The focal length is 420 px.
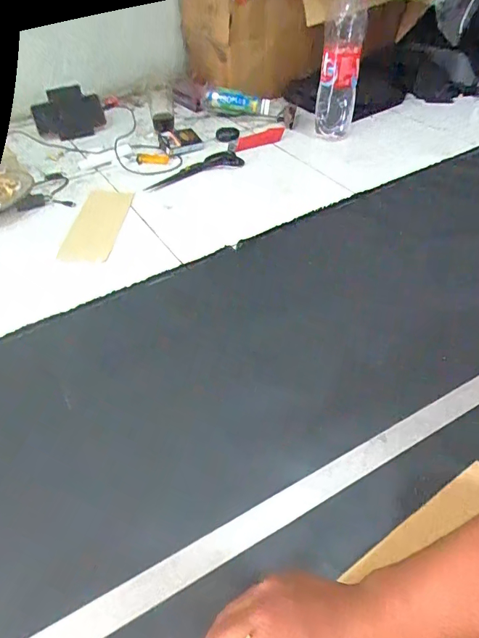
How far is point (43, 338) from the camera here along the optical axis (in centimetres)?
59.7

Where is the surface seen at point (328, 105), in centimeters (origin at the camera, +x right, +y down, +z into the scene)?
(19.7, -47.4, 93.6)

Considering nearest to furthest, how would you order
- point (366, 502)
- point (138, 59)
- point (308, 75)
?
point (366, 502), point (308, 75), point (138, 59)

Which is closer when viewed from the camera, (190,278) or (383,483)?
(383,483)

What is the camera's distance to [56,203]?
0.813m

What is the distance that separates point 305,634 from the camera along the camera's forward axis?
0.934 feet

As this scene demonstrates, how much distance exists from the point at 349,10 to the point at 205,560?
0.953 metres

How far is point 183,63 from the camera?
1.113 meters

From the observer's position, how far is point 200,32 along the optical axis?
1140 mm

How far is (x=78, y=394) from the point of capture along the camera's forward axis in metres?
0.613

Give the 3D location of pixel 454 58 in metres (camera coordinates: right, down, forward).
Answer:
(0.482, -0.584, 0.945)

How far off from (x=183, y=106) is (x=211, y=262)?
2.108 ft

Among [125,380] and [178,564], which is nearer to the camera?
[178,564]

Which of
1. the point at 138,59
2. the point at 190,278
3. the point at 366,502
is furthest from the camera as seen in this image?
the point at 138,59

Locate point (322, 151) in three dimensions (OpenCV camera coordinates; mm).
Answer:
(205, -412, 1039)

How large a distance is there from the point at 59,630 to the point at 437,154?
130.8cm

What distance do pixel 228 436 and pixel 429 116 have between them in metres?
1.003

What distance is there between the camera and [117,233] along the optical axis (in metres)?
0.782

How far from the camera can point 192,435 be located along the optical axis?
0.660m

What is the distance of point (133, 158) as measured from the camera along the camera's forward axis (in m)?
0.918

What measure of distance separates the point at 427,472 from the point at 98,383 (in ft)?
1.484

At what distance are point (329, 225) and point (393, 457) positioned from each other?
0.465 metres
